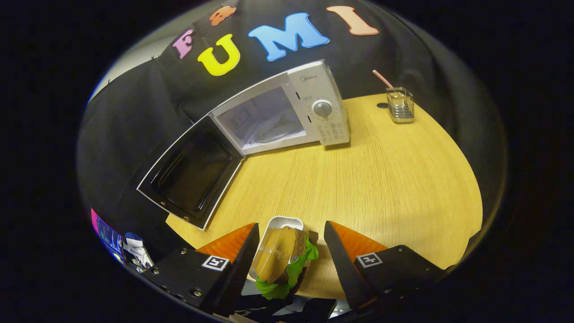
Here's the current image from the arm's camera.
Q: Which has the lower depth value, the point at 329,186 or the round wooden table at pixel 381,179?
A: The round wooden table at pixel 381,179 is nearer the lens.
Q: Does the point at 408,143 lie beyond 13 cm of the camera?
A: yes
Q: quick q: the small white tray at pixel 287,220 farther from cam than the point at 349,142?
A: no
